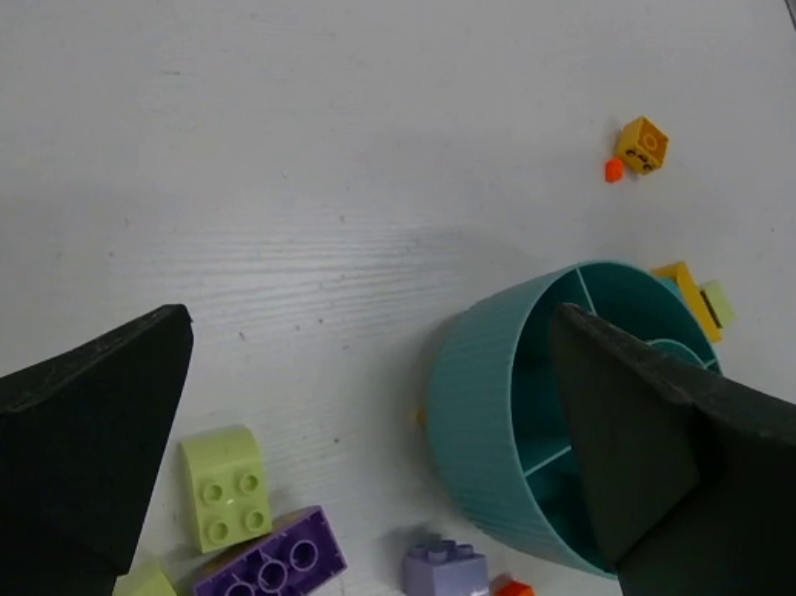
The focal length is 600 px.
Relative to the gripper, is the purple brick at column 271, row 561 on the right or the left in this photo?
A. left B. right
A.
Relative to the gripper, is the yellow-green brick at column 225, row 486 on the right or the left in this photo?
A. right B. left
B.
